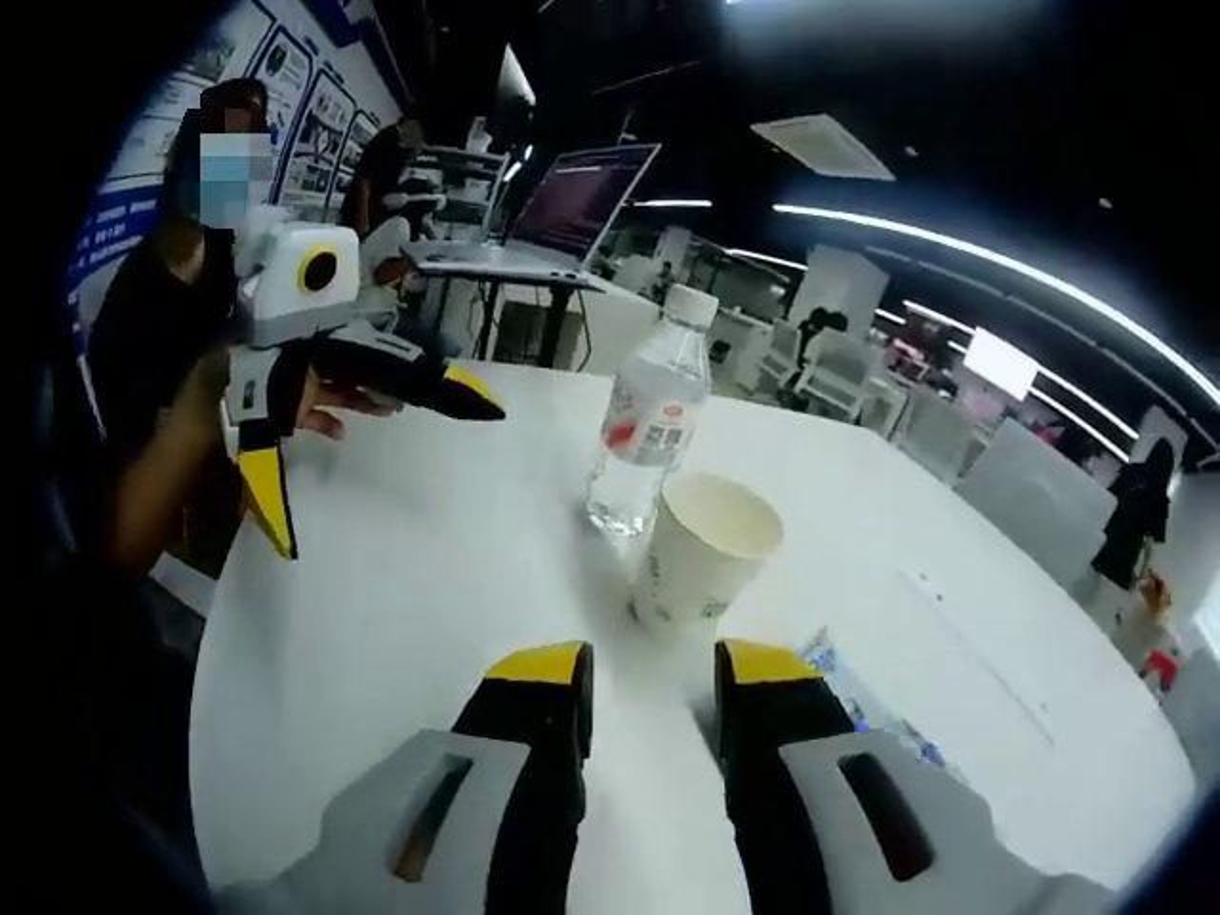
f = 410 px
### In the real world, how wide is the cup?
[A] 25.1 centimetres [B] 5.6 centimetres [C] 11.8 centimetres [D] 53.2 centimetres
B

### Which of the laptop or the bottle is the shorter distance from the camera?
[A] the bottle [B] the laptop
A

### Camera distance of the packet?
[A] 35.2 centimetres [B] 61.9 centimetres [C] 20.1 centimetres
C

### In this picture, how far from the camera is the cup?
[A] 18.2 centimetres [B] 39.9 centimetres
A

